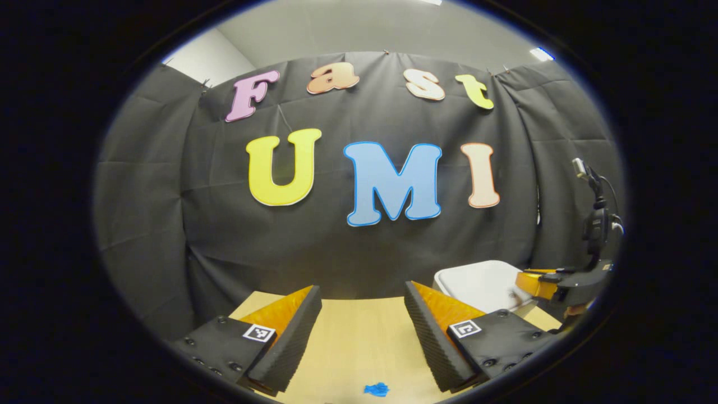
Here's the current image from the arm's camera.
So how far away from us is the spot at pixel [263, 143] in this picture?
675 mm

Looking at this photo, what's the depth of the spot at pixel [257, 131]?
675 mm

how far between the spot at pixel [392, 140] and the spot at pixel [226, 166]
780 mm

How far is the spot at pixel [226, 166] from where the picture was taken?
679 mm

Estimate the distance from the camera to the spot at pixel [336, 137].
678 mm

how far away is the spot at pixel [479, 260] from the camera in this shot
704 mm

